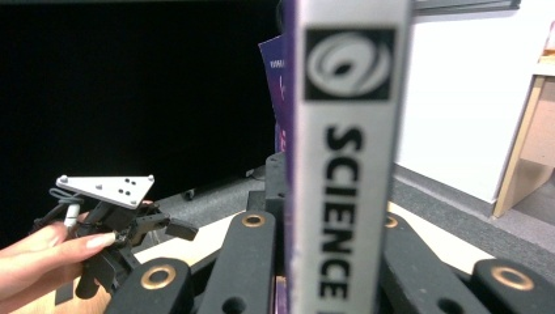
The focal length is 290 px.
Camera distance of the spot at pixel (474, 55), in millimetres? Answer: about 1229 millimetres
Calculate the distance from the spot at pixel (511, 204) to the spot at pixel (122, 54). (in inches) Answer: about 74.1 inches
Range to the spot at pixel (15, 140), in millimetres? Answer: about 1008 millimetres
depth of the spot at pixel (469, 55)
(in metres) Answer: about 1.245 metres
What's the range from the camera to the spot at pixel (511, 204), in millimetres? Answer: about 1390 millimetres
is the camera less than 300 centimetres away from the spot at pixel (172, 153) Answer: yes
